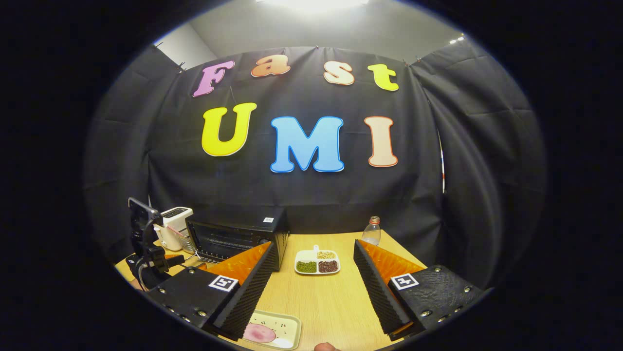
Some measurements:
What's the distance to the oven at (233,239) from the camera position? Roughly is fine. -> approximately 52 centimeters
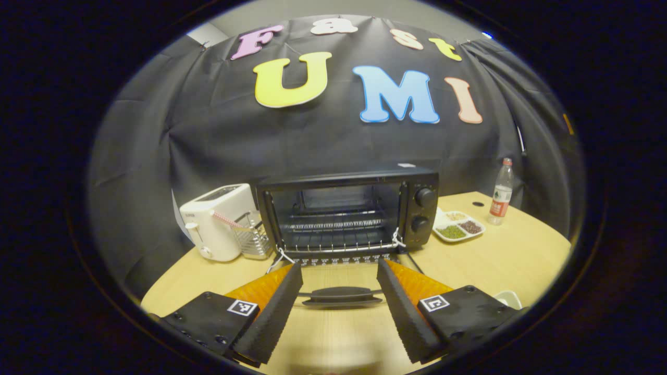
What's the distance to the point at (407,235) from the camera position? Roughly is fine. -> approximately 31 centimeters
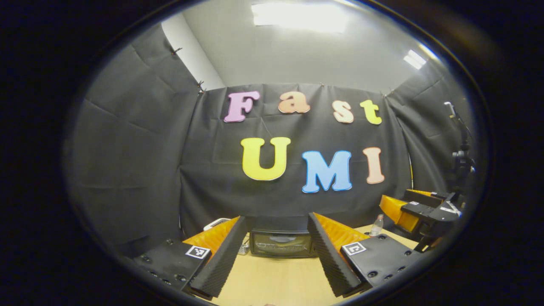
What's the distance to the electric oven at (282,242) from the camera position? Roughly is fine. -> approximately 49 centimeters
